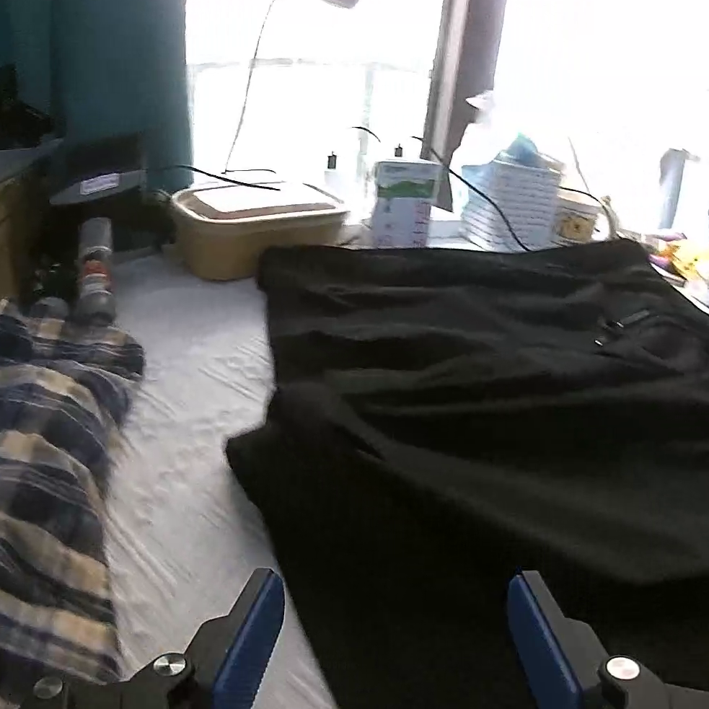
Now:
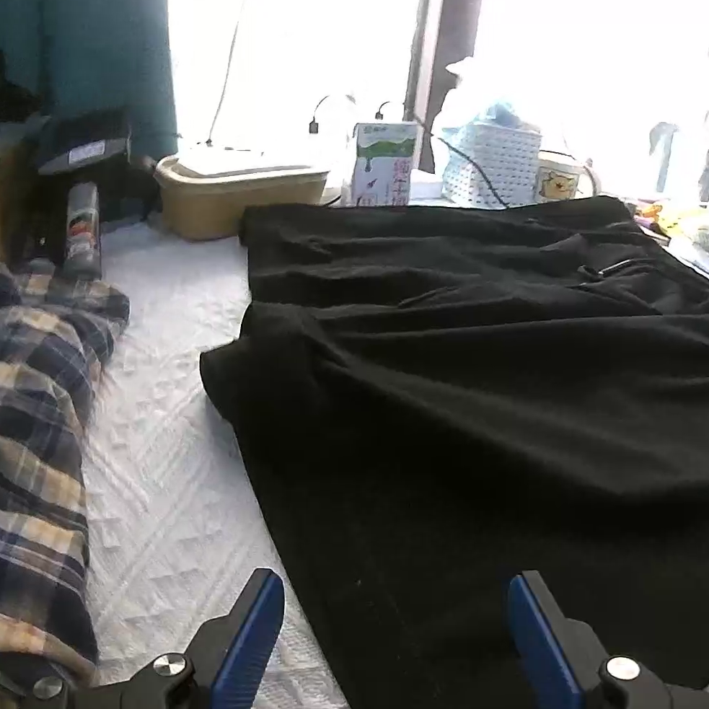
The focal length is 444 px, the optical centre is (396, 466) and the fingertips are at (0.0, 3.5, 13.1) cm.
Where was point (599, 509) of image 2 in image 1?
[618, 597]
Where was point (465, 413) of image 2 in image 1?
[496, 502]
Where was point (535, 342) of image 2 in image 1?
[561, 418]
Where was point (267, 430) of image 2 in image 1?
[298, 521]
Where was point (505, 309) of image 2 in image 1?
[530, 380]
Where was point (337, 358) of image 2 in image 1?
[372, 448]
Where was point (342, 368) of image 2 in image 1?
[379, 461]
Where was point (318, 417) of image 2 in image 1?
[354, 510]
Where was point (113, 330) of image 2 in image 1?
[130, 389]
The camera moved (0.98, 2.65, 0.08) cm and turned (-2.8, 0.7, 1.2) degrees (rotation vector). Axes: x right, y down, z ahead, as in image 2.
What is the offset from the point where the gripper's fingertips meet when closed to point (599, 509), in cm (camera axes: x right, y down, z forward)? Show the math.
In image 1: (618, 597)
Lens distortion: too large to triangulate
Estimated depth ≈ 15.6 cm
Right of the camera ≈ 7.7 cm
Down from the camera ≈ 1.6 cm
From the fingertips = (right, down, depth) - fingertips = (7.7, 1.6, 15.6) - (0.0, 3.5, 13.1) = (7.7, -1.9, 2.5) cm
Is that point where the fingertips would close? no
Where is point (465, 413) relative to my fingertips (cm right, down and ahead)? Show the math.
In image 1: (496, 502)
Lens distortion: small
Corrected for the turn = (496, 502) rotated by (2.8, -0.7, -1.2) degrees = (491, 478)
Shift in y = 478 - 413 = 65 px
Pixels from centre = 478 - 466 = 12 px
Depth = (focal length × move down - pixels from centre × move ahead) / shift = (444 × 2.65 - 12 × 0.08) / 65 = (1176.6 - 0.96) / 65 = 1175.64 / 65 = 18.1 cm
Right of the camera = (x - centre x) × depth / focal length = (465 - 396) × 18.1 / 444 = 2.8 cm
Down from the camera = (y - centre y) × depth / focal length = (413 - 466) × 18.1 / 444 = -2.2 cm
From the fingertips = (right, down, depth) - fingertips = (2.8, -2.2, 18.1) - (0.0, 3.5, 13.1) = (2.8, -5.7, 5.0) cm
Is that point where the fingertips would close? no
